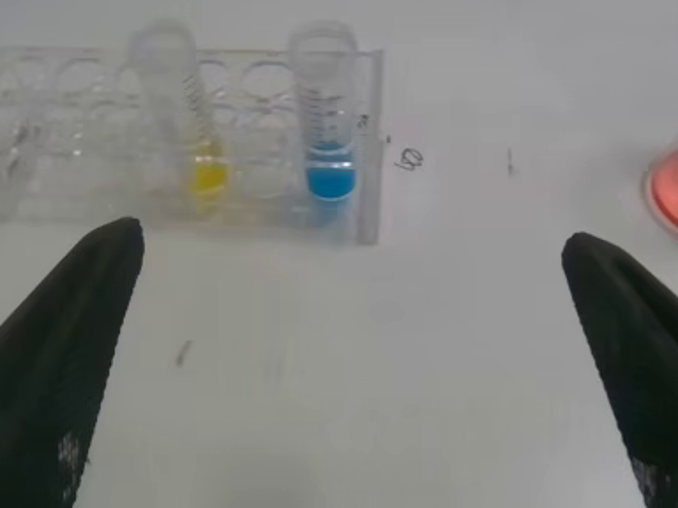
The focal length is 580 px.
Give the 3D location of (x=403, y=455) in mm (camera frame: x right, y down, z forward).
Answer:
(31, 97, 275)

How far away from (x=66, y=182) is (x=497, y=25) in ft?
1.09

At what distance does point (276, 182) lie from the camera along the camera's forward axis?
1.120 ft

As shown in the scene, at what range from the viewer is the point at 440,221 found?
349 mm

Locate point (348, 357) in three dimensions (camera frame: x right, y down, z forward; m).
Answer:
(0.005, 0.055, 0.303)

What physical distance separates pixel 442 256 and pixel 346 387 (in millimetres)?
96

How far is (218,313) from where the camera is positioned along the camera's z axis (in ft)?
1.04

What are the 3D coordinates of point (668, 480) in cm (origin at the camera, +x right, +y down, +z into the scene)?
(4.8, 3.3, 8.5)

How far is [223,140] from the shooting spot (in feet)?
1.07

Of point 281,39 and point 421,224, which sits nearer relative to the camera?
point 421,224

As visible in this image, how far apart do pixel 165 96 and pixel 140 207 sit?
99 millimetres

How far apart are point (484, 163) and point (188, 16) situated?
10.52 inches

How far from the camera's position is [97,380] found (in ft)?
0.30

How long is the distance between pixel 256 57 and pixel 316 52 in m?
0.19

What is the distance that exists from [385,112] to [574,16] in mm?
176

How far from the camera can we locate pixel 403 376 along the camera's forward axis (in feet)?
0.97

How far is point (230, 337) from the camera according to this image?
30.9cm

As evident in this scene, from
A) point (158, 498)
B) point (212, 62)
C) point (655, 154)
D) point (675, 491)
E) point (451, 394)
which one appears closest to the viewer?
point (675, 491)

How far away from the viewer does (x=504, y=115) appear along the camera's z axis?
395 mm

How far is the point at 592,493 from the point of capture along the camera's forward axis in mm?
266

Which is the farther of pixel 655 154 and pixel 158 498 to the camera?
pixel 655 154

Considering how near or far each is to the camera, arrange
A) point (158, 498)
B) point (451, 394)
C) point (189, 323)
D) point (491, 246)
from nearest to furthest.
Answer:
1. point (158, 498)
2. point (451, 394)
3. point (189, 323)
4. point (491, 246)
